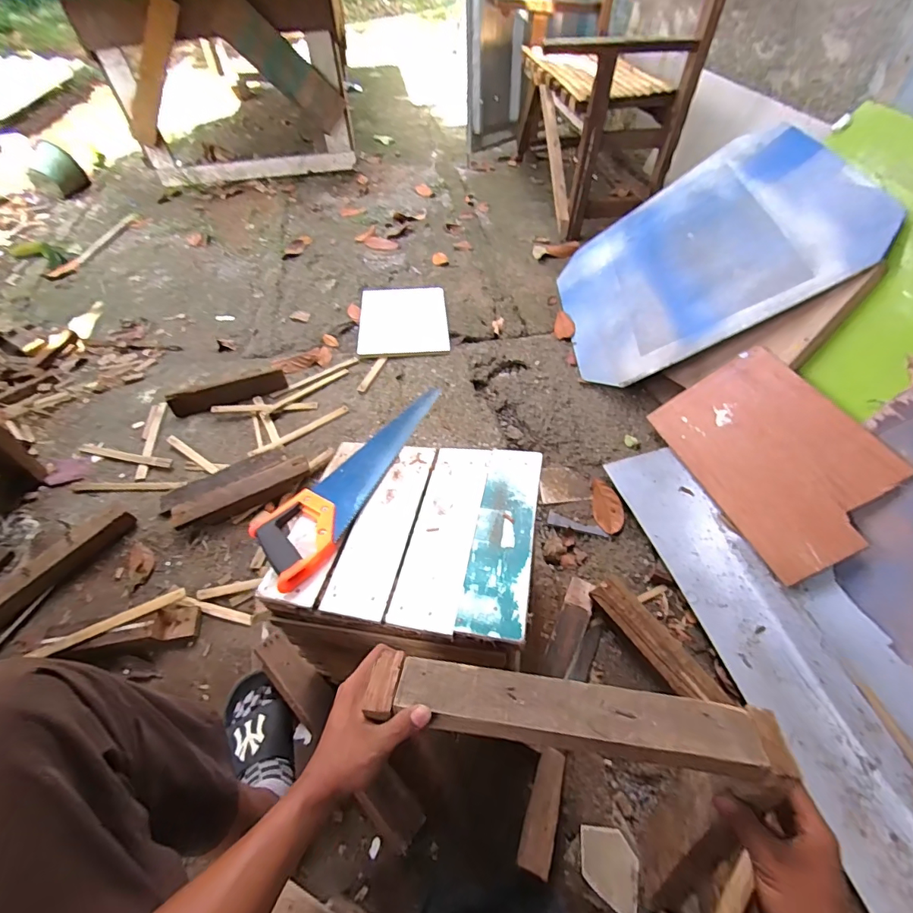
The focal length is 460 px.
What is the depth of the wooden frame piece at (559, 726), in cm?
41.6
